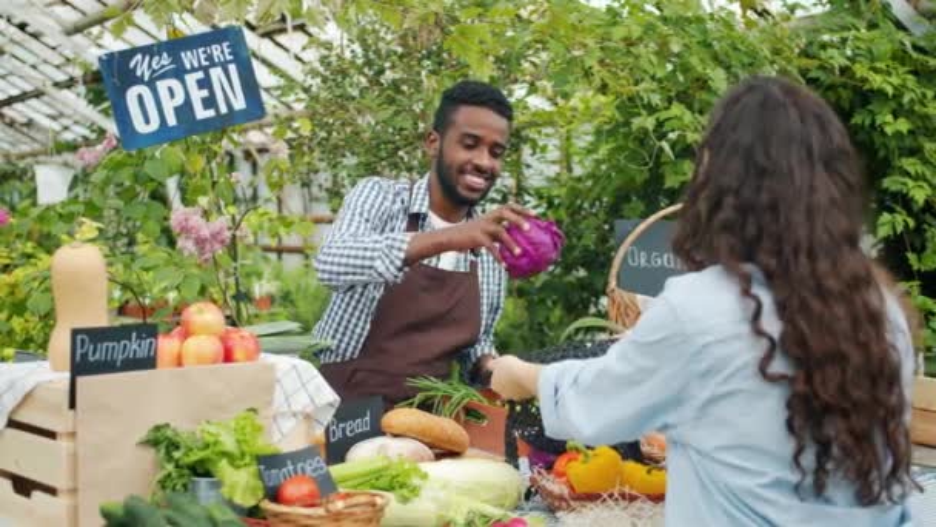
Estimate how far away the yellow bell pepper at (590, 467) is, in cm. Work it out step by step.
Edges: (565, 469), (621, 469)
Real span ≈ 13.1 cm
Span in pixels = 621 - 565 = 56 px
Focal length ≈ 1200 px
Distance = focal length · real span / span in pixels = 1200 · 13.1 / 56 = 280.7 cm
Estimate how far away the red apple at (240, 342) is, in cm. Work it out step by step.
Edges: (222, 344), (259, 344)
Real span ≈ 8.9 cm
Span in pixels = 259 - 222 = 37 px
Distance = focal length · real span / span in pixels = 1200 · 8.9 / 37 = 288.6 cm
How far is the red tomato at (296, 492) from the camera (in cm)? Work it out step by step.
Edges: (276, 492), (320, 491)
Real span ≈ 9.4 cm
Span in pixels = √((320 - 276)² + (492 - 491)²) = 44 px
Distance = focal length · real span / span in pixels = 1200 · 9.4 / 44 = 256.4 cm
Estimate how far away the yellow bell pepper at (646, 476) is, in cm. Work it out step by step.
Edges: (620, 473), (666, 484)
Real span ≈ 11.1 cm
Span in pixels = √((666 - 620)² + (484 - 473)²) = 47 px
Distance = focal length · real span / span in pixels = 1200 · 11.1 / 47 = 283.4 cm
